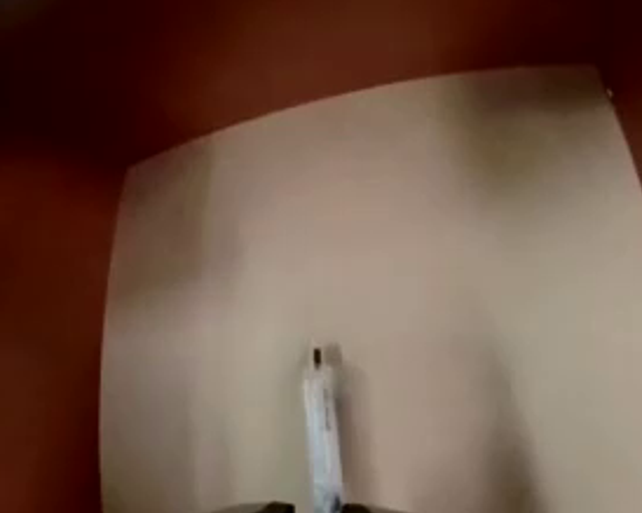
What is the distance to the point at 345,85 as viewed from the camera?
0.571ft

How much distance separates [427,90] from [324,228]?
3.31 inches

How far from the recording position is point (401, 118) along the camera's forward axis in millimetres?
165

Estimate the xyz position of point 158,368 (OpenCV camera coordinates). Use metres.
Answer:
(-0.085, 0.056, 0.166)

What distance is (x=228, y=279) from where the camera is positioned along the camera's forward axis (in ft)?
0.552

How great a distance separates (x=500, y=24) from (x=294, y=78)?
3.80 inches

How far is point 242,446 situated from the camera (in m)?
0.139

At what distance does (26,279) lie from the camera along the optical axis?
5.83 inches

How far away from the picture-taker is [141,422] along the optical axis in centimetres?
15.9

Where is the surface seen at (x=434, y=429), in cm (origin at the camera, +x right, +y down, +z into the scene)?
(4.4, 6.4, 11.8)

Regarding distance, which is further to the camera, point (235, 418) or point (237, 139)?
point (237, 139)

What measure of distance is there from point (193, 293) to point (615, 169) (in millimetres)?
202

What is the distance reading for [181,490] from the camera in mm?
140

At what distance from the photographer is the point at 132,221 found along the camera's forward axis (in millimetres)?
204

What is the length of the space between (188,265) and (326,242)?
75mm

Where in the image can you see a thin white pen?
[322, 434]

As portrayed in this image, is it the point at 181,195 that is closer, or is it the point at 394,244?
the point at 394,244

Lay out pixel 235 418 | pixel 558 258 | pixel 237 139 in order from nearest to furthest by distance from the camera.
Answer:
1. pixel 558 258
2. pixel 235 418
3. pixel 237 139
